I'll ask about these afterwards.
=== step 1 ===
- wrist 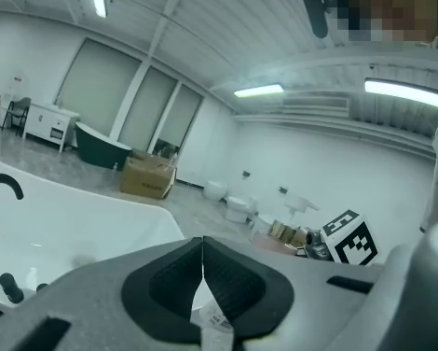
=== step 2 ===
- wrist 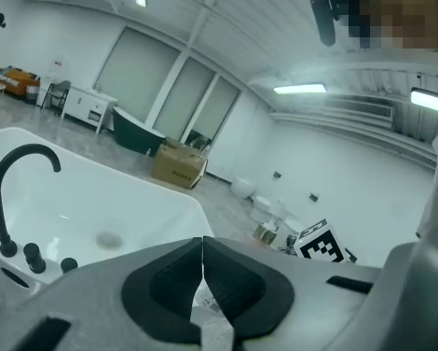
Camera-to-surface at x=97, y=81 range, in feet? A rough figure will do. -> 7
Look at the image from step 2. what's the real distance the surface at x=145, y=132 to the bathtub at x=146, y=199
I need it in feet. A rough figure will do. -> 7
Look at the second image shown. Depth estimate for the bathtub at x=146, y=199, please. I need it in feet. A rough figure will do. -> 3
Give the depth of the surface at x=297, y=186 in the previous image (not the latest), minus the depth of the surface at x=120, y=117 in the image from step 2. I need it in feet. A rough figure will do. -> 2
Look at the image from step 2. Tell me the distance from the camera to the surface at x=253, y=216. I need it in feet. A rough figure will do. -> 10
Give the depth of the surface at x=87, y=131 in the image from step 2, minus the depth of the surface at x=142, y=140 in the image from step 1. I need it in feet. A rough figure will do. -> -4
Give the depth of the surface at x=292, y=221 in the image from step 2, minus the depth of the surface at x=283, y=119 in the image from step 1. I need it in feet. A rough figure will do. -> -2
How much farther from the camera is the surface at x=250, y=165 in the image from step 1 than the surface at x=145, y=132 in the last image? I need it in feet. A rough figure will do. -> 5
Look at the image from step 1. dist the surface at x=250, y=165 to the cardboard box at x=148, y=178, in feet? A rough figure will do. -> 9
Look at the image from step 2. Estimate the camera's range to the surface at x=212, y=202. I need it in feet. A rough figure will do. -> 9
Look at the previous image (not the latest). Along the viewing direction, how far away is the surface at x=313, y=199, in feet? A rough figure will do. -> 9
